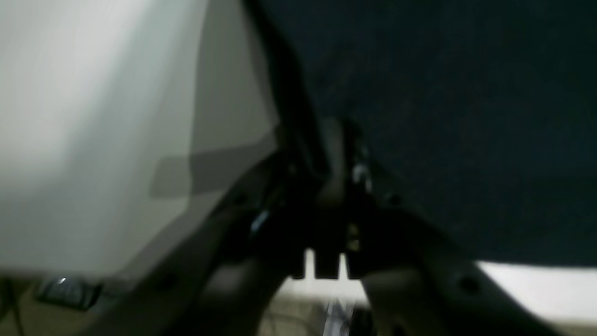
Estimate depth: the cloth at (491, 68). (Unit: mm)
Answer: 150 mm
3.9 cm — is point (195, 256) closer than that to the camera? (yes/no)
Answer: no
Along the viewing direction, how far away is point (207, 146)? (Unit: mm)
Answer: 142 mm
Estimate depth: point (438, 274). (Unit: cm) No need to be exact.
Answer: 6 cm
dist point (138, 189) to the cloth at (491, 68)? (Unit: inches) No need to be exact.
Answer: 6 in
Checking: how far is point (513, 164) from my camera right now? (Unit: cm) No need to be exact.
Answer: 15 cm
